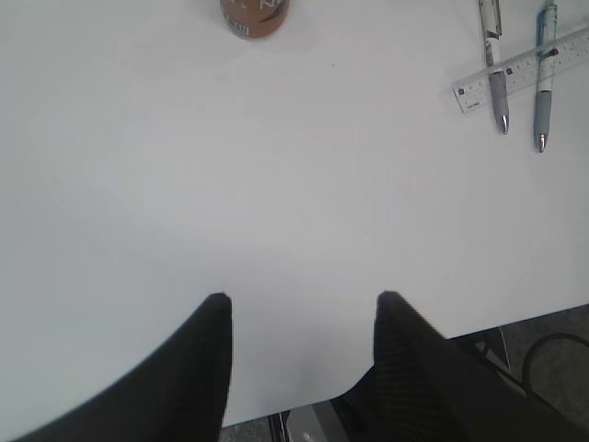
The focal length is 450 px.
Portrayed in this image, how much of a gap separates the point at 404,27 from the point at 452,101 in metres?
0.080

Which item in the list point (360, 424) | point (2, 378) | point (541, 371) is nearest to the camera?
point (2, 378)

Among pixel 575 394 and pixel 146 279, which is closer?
pixel 146 279

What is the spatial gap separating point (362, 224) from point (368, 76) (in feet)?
0.431

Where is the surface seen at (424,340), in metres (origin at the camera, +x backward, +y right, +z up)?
(-0.092, 0.026, -0.027)

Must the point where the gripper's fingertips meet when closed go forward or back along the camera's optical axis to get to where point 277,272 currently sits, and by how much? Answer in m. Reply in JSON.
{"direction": "forward", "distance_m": 0.264}

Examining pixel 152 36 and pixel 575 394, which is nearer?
pixel 152 36

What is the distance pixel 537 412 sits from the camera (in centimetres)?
6.8

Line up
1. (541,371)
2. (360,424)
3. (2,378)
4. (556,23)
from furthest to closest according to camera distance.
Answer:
(541,371)
(360,424)
(556,23)
(2,378)

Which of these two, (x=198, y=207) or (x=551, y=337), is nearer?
(x=198, y=207)

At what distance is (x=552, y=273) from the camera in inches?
16.16

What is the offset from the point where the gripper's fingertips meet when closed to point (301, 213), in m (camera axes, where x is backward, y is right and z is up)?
(-0.269, 0.003, 0.026)

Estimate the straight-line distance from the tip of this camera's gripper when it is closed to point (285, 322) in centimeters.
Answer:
27.0

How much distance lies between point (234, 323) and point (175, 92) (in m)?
0.201

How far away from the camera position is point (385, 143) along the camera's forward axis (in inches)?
15.83

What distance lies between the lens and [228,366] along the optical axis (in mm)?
114

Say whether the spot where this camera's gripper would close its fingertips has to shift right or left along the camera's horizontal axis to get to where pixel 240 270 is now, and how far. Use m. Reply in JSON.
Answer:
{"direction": "left", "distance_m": 0.048}

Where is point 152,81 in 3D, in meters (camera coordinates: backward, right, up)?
(-0.384, -0.120, 0.105)

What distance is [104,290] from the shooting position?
368mm

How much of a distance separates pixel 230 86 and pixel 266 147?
61 millimetres

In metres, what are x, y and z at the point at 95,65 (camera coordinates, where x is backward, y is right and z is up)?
(-0.380, -0.166, 0.117)

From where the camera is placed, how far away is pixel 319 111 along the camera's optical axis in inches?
15.65

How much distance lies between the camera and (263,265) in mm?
383

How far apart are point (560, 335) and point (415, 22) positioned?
107.3 centimetres

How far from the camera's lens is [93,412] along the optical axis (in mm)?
69

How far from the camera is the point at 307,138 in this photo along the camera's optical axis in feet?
1.295

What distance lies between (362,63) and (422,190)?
12.5cm
